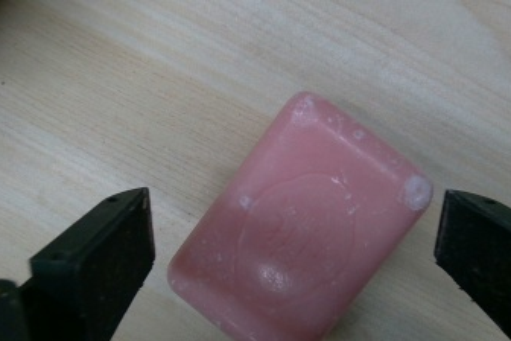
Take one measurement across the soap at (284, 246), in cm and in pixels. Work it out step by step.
Physical span ≈ 7.4 cm
Edges: (221, 328), (373, 133)
Apparent span = √((373 − 221)² + (328 − 133)²) = 247 px
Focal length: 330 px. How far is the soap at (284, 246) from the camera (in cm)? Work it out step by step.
Depth = focal length × physical span ÷ apparent span = 330 × 7.4 ÷ 247 = 9.9 cm
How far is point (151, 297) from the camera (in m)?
0.134
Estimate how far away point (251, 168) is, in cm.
9.8
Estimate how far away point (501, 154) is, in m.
0.119
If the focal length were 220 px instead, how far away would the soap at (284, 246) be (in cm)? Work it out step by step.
Depth = focal length × physical span ÷ apparent span = 220 × 7.4 ÷ 247 = 6.6 cm
